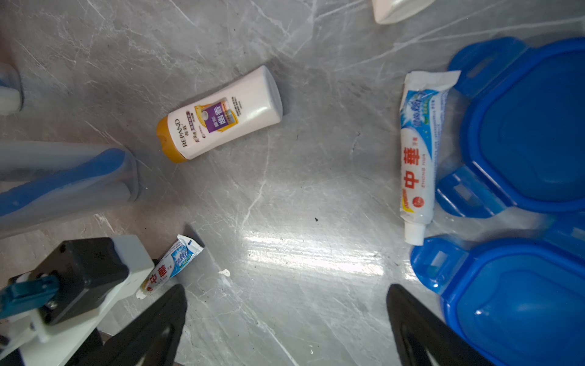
How far is the white gold-capped bottle @ (221, 114) from me, looking through this camera?
(a) 15.9 cm
(b) 10.1 cm
Answer:
a
What's the distance from my viewpoint to the spot at (379, 260)?
(a) 31.0 cm
(b) 118.6 cm
(c) 15.8 cm
(d) 60.6 cm
Answer:
c
Hey, which is nearer the camera, the spot at (439, 337) or the spot at (197, 349)?
(a) the spot at (197, 349)
(b) the spot at (439, 337)
Answer:
b
Of the spot at (310, 152) and the spot at (257, 287), which has the smaller depth?
(a) the spot at (310, 152)
(b) the spot at (257, 287)
Answer:
a
Figure out whether the spot at (105, 272) or the spot at (64, 238) is nearer the camera.
(a) the spot at (105, 272)
(b) the spot at (64, 238)
Answer:
a
Determine the distance from the white gold-capped bottle @ (221, 114) to the spot at (64, 238).
(a) 34.1 cm
(b) 23.9 cm
Answer:
a
how far is it the spot at (197, 349) to the spot at (257, 287)
(a) 5.7 cm
(b) 11.9 cm
Answer:
b
